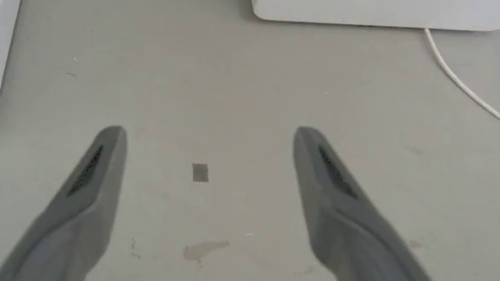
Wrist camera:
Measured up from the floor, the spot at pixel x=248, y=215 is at 0 mm.
